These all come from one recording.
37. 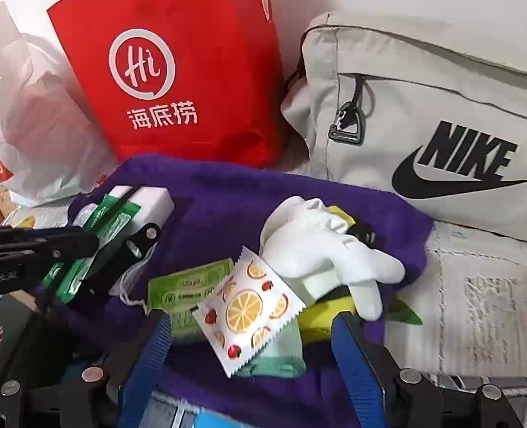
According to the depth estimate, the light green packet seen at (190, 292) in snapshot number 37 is 21.6 centimeters from the camera.
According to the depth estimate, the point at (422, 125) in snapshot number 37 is 21.8 centimeters from the camera.
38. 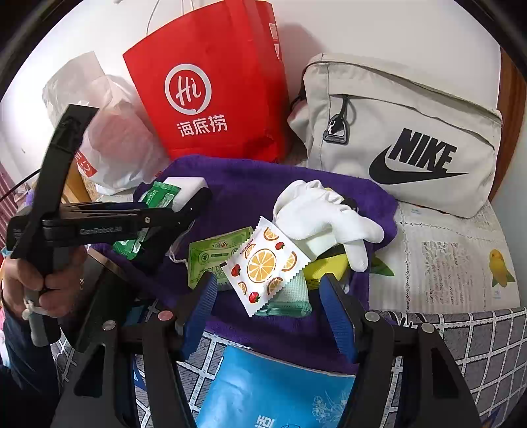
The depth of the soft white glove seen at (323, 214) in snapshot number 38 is 14.1 centimeters.
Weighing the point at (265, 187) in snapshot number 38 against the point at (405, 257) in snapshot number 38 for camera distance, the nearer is the point at (405, 257) in snapshot number 38.
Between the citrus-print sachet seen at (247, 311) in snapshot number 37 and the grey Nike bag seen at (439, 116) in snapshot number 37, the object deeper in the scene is the grey Nike bag.
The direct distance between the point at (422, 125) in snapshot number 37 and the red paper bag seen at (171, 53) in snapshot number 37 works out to 23.6 centimeters.
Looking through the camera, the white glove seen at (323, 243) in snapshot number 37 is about 16.6 centimeters away.
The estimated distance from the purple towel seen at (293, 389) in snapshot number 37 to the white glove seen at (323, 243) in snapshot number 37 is 9.9 centimeters.
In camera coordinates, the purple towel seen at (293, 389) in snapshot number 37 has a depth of 17.2 centimeters.
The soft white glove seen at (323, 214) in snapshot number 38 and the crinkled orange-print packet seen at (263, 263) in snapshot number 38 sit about 6.1 centimeters from each other.
